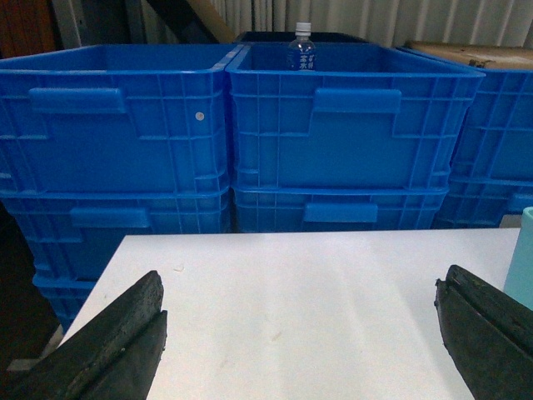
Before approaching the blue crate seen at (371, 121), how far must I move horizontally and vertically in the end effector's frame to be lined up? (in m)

right 0.119 metres and down 0.052 metres

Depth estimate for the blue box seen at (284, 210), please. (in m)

0.494 metres

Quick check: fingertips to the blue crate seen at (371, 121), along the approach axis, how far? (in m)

0.351 metres

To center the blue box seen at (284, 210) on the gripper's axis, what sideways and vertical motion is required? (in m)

right 0.010 metres and down 0.184 metres

